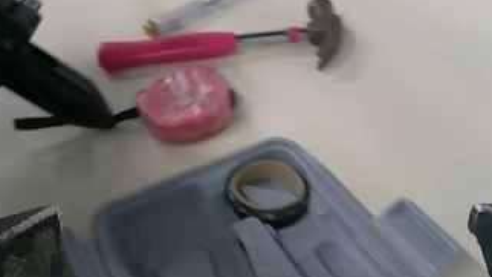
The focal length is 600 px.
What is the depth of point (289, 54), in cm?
43.2
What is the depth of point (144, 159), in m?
0.365
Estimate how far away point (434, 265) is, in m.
0.266
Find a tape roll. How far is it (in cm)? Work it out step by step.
Location: (258, 173)
Opposite edges: (227, 178), (307, 204)
Span in the image = √((307 − 227)² + (204 − 178)²) = 84 px
True span ≈ 4.5 cm
Distance from the camera = focal length × true span ÷ span in the image = 600 × 4.5 ÷ 84 = 32.1 cm
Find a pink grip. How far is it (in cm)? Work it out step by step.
Location: (181, 48)
Opposite edges: (98, 59), (235, 38)
Span in the image = √((235 − 98)² + (59 − 38)²) = 139 px
True span ≈ 10.0 cm
Distance from the camera = focal length × true span ÷ span in the image = 600 × 10.0 ÷ 139 = 43.2 cm
